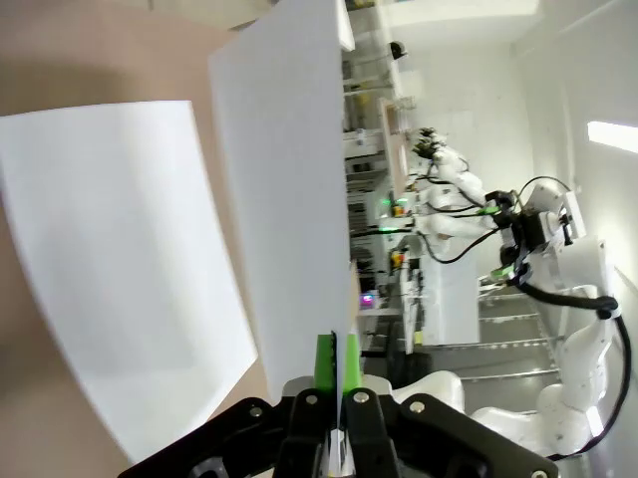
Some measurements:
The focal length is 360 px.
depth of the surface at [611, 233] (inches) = 91.6
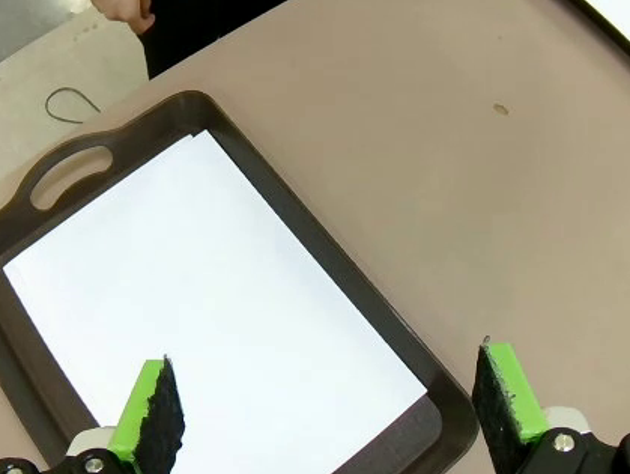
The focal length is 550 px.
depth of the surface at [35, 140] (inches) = 55.3
